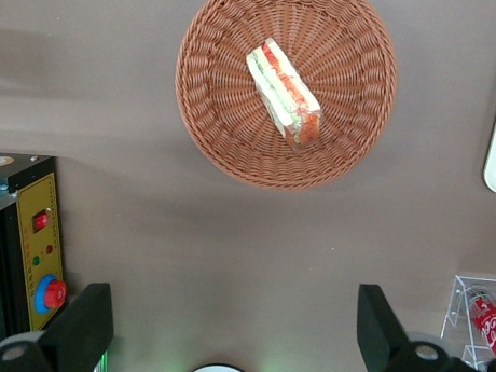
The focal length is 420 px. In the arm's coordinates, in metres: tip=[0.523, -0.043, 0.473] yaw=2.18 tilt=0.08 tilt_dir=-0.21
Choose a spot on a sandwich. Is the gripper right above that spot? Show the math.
Sandwich: pixel (284, 94)
Where the gripper would land: (276, 124)
Offset right in the picture: about 0.013 m
Offset up in the picture: about 0.050 m
Picture right, in the arm's axes = (cos(yaw), sin(yaw)) = (cos(2.18), sin(2.18)) = (-0.572, 0.820)
Picture up, in the arm's axes = (-sin(yaw), cos(yaw)) = (-0.820, -0.572)
Move = offset right * picture right + offset up * picture up = 0.013 * (-0.572, 0.820) + 0.050 * (-0.820, -0.572) = (-0.048, -0.018) m
New position = tip + move = (0.523, -0.043) + (-0.048, -0.018) = (0.475, -0.061) m
Length of the move = sqrt((-0.048)^2 + (-0.018)^2) = 0.051 m
Lined up (within 0.02 m)? 0.051 >= 0.02, so no
